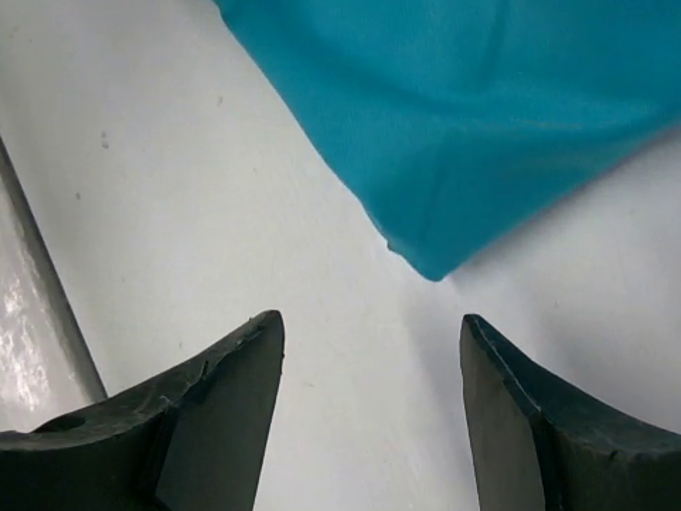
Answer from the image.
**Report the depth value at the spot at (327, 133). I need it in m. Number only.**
0.194

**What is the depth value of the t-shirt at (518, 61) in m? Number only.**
0.160

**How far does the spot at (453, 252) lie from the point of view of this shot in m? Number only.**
0.185

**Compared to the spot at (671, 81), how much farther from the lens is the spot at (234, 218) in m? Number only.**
0.124

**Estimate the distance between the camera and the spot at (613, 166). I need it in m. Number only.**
0.173

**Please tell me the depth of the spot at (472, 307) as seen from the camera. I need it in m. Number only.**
0.208

